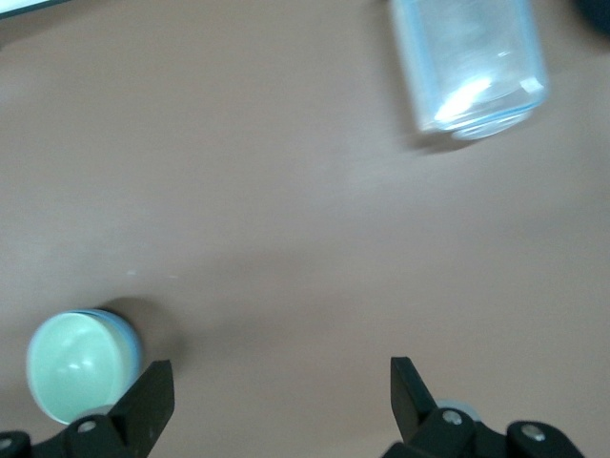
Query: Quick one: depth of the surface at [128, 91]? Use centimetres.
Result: The surface at [128, 91] sits about 49.3cm away.
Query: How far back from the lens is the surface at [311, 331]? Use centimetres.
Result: I'd say 51.2cm.
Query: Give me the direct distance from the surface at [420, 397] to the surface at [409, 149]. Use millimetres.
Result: 420mm or so.
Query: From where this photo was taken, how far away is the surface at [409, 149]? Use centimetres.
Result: Estimated at 49.1cm.
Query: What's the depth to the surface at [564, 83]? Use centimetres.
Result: Somewhere near 47.8cm.
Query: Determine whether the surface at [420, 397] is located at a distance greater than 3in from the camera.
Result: Yes
